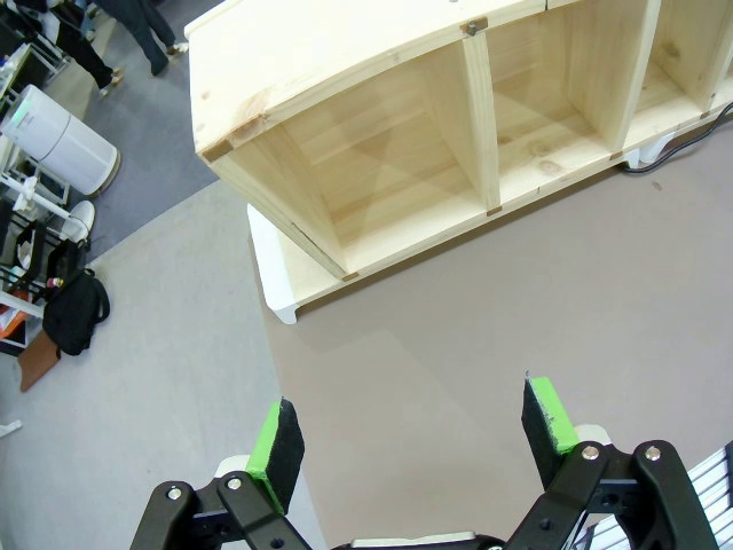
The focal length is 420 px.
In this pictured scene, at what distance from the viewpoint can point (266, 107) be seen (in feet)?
0.81

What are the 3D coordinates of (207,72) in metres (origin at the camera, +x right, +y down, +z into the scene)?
(-0.125, -0.164, 0.283)

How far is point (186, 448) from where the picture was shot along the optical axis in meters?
1.42

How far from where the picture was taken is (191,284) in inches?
64.68

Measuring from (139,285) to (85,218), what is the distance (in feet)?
2.45

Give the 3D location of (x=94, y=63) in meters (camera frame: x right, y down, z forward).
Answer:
(-2.040, -1.633, 2.331)

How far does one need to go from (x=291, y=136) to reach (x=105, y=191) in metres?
2.18

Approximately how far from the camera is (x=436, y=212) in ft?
1.60

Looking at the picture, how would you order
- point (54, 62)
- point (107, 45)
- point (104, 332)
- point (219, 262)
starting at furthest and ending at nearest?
point (54, 62) → point (107, 45) → point (104, 332) → point (219, 262)

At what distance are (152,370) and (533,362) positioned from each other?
159.2 cm

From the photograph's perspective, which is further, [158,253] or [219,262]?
[158,253]

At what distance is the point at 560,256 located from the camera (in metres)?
0.49

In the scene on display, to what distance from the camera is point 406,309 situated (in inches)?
20.84

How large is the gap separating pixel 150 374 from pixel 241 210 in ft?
2.63

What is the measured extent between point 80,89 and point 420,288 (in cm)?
391.7

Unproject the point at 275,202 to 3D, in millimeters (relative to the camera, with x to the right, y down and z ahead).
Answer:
(-76, -66, 337)

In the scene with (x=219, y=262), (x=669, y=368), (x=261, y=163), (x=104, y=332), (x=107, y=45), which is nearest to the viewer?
(x=261, y=163)

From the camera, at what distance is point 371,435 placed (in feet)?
1.62

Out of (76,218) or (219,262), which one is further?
(76,218)

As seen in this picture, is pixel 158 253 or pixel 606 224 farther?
pixel 158 253

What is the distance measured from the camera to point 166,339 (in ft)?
5.25

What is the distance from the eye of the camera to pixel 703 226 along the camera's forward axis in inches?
17.10

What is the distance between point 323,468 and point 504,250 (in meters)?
0.36
